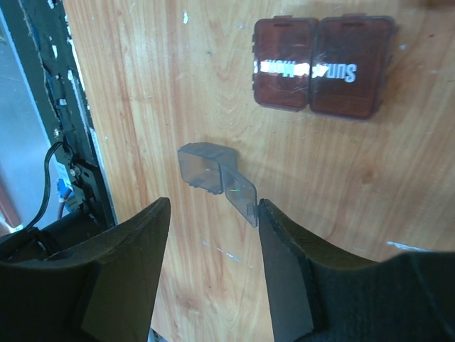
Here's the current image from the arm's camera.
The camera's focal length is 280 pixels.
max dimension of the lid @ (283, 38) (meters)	0.04
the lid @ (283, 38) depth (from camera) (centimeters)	12
